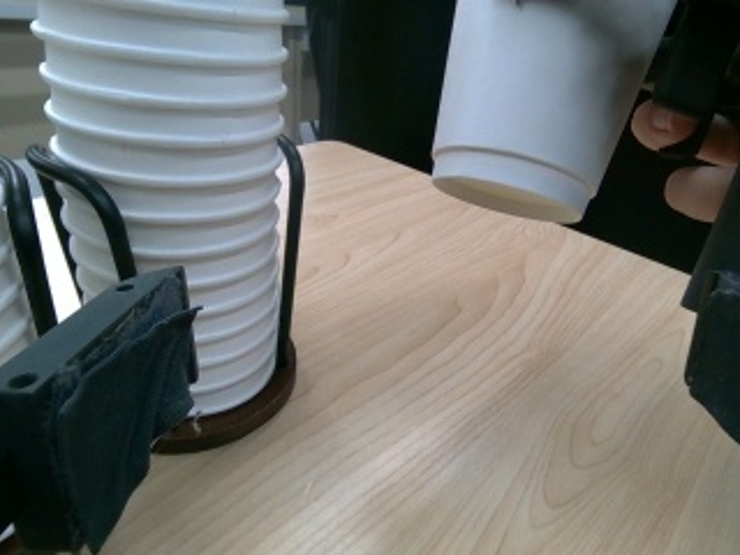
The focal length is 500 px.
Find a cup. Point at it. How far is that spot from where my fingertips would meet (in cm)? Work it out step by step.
Where the fingertips would meet: pixel (432, 286), depth ≈ 11.2 cm
Cup: pixel (549, 58), depth ≈ 15.4 cm
Ahead = object depth − fingertip depth = 15.4 − 11.2 = 4.2 cm
Right of the fingertips ≈ 4.0 cm
Down from the fingertips ≈ -7.0 cm
Distance = √(ahead² + right² + down²) = √(4.2² + 4.0² + (-7.0)²) = 9.1 cm
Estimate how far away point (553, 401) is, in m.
0.284
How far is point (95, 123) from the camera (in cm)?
16.5
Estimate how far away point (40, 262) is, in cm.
15.7
